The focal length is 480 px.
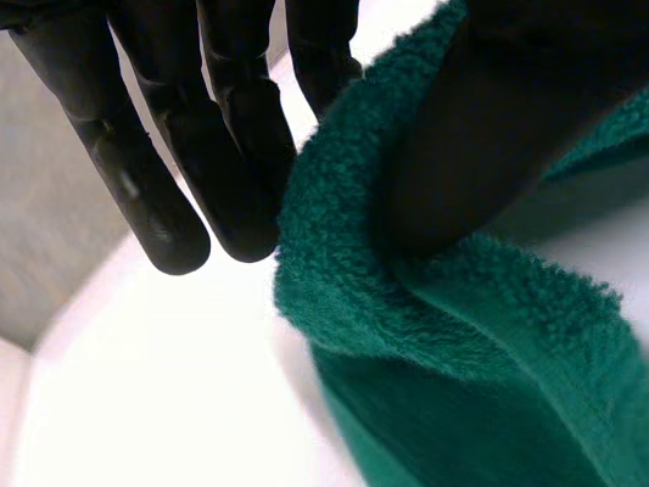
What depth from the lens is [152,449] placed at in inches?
11.60

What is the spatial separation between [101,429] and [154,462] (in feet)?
0.304

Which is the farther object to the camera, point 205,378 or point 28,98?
point 28,98

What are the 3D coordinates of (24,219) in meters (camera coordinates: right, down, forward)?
(-0.369, -0.029, 0.571)

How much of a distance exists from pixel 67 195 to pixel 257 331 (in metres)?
0.413

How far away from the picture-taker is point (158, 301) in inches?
16.91

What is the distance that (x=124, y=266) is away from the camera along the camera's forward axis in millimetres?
552

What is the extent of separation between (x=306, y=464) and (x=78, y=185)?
1.670ft

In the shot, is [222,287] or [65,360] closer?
[222,287]

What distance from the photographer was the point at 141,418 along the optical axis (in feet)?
1.068

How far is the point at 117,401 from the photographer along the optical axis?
0.363 m

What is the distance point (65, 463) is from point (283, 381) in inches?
8.86

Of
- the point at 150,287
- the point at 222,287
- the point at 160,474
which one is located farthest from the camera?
the point at 150,287

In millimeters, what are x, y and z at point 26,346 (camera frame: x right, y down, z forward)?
(-395, 136, 607)

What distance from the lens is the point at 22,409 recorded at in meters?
0.488

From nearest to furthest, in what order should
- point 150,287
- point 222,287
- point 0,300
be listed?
point 222,287
point 150,287
point 0,300

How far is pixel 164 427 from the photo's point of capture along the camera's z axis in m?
0.301

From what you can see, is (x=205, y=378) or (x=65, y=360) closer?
(x=205, y=378)

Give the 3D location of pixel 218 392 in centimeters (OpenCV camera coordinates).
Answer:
(-6.5, 9.2, 28.8)

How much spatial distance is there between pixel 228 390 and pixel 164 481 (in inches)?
2.46

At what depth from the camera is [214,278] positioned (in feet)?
1.266

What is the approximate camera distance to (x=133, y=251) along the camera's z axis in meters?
0.568

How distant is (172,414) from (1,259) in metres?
0.413
